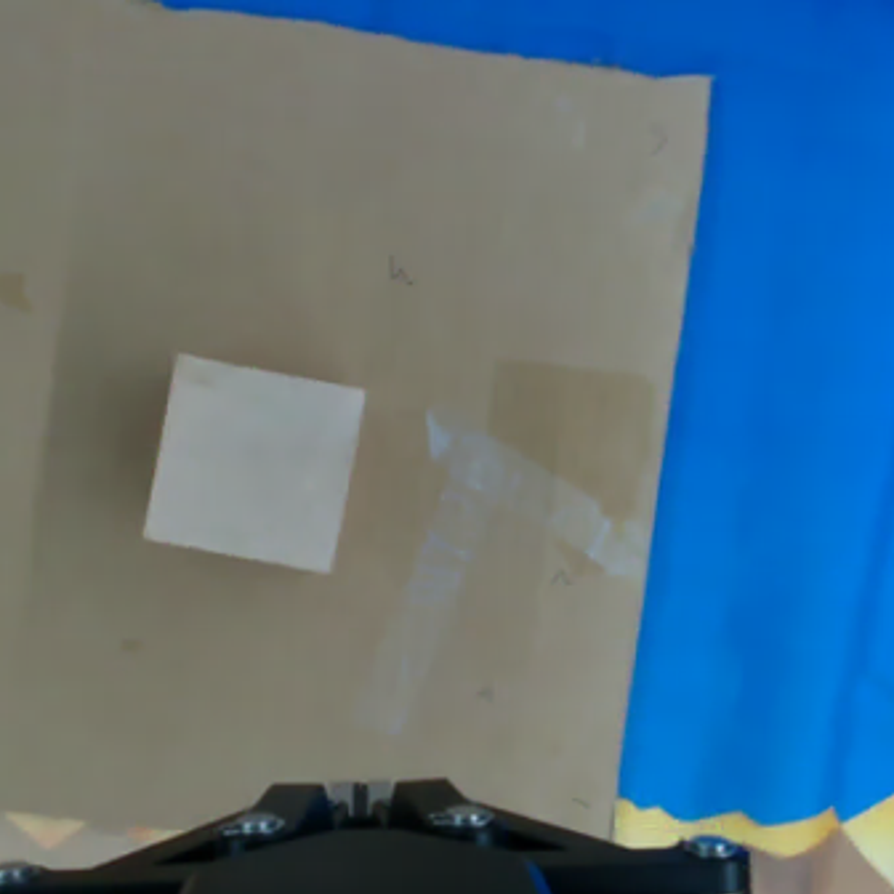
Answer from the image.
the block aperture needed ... 5.9 cm.
